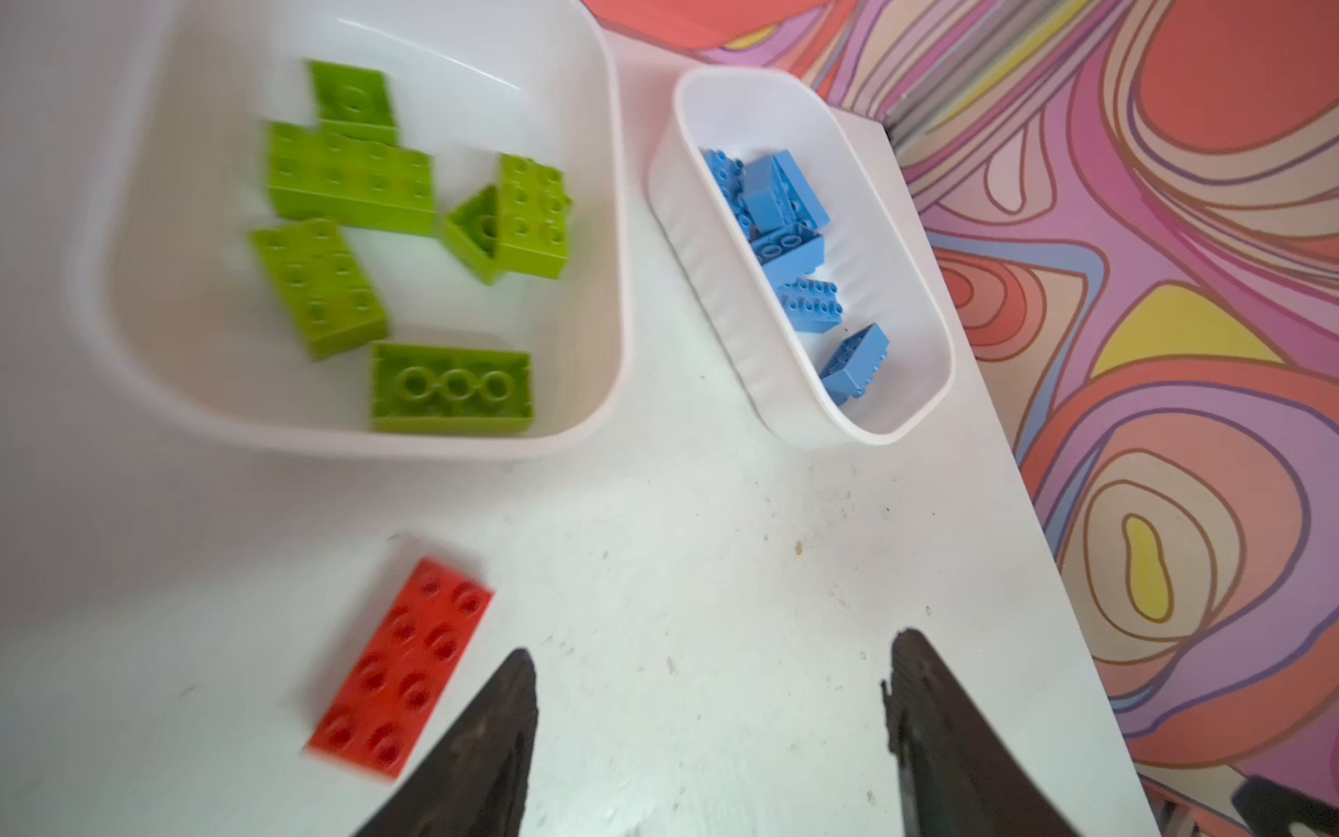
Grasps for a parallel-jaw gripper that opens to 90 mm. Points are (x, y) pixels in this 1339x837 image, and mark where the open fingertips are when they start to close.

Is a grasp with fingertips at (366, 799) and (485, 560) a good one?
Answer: Yes

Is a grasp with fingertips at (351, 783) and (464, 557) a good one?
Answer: Yes

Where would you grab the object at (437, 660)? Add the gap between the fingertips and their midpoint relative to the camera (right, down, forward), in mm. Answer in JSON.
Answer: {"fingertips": [[340, 627], [473, 685]], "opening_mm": 54, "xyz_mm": [-103, 89, 182]}

